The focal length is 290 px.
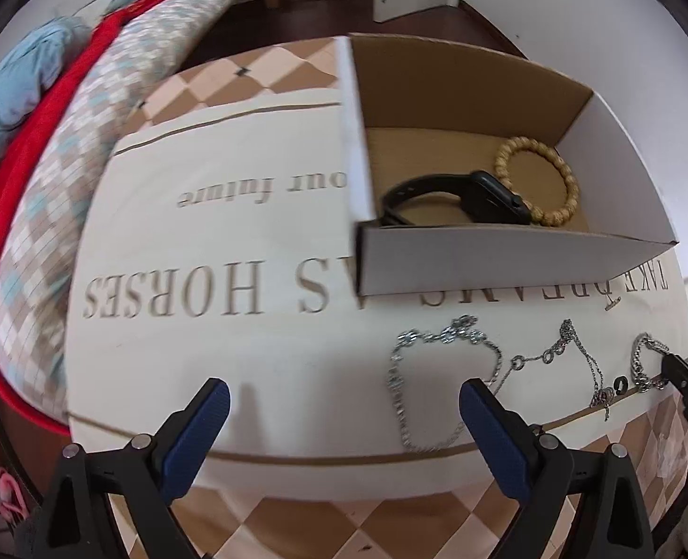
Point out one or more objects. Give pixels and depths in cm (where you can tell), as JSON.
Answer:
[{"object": "open cardboard box", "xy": [483, 260], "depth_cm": 10.1}, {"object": "bed", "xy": [41, 167]}, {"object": "wooden bead bracelet", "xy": [539, 184]}, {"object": "black watch", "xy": [459, 199], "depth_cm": 15.5}]

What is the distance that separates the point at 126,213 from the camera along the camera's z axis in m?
0.167

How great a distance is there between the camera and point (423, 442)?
0.119m

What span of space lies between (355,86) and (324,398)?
13.5cm

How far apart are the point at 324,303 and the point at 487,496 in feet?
0.453

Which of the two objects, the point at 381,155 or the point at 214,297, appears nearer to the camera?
the point at 214,297

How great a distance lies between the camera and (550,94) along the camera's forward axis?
0.428 ft

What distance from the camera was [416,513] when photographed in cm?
10.7

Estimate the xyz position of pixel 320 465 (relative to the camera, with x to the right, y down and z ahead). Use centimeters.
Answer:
(-1.1, 8.8, 11.7)

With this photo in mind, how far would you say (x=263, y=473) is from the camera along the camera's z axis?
116mm

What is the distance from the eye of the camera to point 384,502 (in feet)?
0.360

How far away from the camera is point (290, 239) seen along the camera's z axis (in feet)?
0.502

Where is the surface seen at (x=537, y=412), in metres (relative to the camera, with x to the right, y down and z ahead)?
(0.106, 0.070, 0.120)

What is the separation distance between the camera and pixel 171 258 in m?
0.153

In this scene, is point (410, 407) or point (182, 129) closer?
point (410, 407)

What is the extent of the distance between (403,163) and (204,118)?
16.4 centimetres

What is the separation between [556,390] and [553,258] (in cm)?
8.1

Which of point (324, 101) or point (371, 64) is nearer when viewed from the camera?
point (371, 64)
